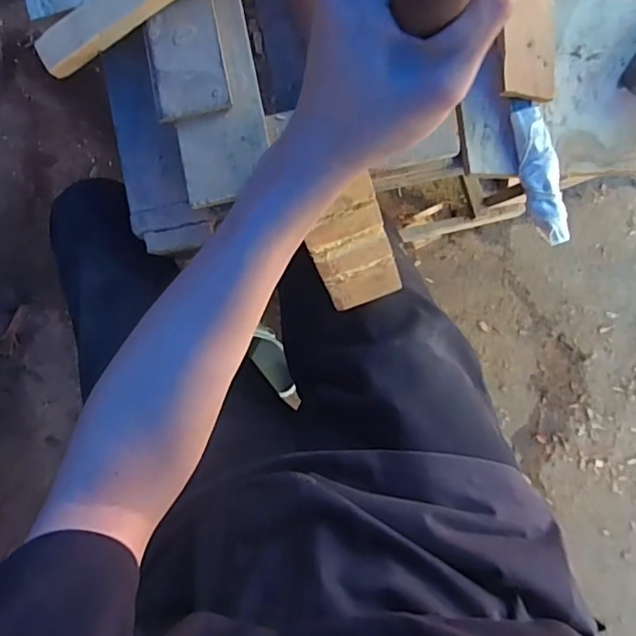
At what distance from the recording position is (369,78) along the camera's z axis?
8.55 inches

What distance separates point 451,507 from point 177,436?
0.23 metres

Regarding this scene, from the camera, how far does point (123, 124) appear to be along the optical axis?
1.602 feet

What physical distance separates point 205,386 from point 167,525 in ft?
0.69

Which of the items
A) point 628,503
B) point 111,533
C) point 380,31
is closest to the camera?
point 380,31

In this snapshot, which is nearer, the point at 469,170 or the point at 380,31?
the point at 380,31

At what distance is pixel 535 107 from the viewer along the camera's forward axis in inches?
18.53

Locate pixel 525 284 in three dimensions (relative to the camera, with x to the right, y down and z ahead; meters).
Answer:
(0.414, -0.084, 1.148)

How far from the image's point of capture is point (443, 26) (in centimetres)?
20.1

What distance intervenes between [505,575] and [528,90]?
37.9 cm

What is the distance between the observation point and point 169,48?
0.42 metres

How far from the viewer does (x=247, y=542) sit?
44.9 centimetres

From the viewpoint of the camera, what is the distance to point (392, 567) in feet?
1.38

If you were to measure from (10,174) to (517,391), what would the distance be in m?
1.19

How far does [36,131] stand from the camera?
3.482 ft

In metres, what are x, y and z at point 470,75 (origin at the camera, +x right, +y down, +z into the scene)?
(0.063, -0.103, 0.216)

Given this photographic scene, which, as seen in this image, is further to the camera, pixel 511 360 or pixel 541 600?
pixel 511 360

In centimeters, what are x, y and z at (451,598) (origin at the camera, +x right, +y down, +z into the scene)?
(8.5, 18.3, 41.7)

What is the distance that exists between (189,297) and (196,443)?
10.3 cm

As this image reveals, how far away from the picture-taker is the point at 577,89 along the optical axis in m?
0.49

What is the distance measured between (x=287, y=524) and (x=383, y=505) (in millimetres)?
75

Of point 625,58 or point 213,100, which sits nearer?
point 213,100

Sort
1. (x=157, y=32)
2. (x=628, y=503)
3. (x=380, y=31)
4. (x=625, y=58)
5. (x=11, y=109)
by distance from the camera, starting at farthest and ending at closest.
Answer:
(x=628, y=503) > (x=11, y=109) > (x=625, y=58) > (x=157, y=32) > (x=380, y=31)
